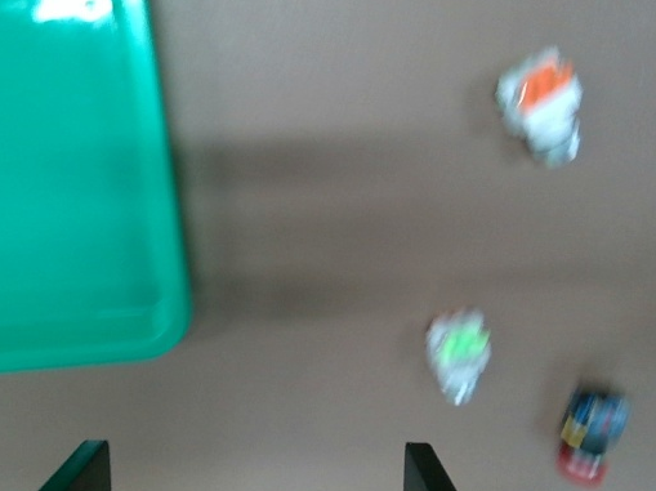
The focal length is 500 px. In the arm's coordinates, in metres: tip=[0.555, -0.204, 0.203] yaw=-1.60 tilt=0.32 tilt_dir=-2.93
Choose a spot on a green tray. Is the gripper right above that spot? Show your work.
Green tray: at (30, 249)
Where the gripper would land: (251, 235)
Error right in the image ≈ -0.156 m
Error up in the image ≈ -0.001 m
Image right, in the arm's axes = (cos(yaw), sin(yaw)) = (cos(-1.60), sin(-1.60)) = (-0.029, -1.000)
Image up, in the arm's axes = (-sin(yaw), cos(yaw)) = (1.000, -0.029)
Move = error right × image right + error up × image up = -0.156 × (-0.029, -1.000) + (-0.001) × (1.000, -0.029) = (0.004, 0.156) m
New position = tip + move = (0.555, -0.204) + (0.004, 0.156) = (0.559, -0.048) m
Length of the move = √(0.004² + 0.156²) = 0.156 m
Lined up (within 0.02 m)? 0.156 ≥ 0.02, so no
